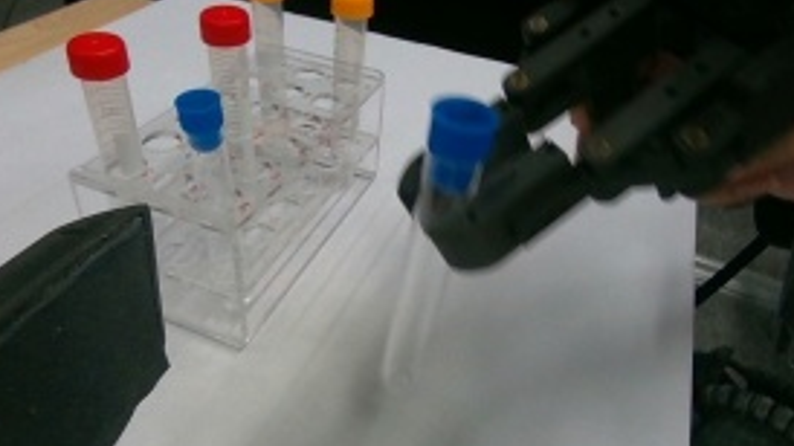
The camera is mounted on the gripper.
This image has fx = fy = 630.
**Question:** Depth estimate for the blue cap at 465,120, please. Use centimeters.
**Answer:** 15.2 centimeters

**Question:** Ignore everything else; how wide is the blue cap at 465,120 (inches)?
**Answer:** 0.6 inches

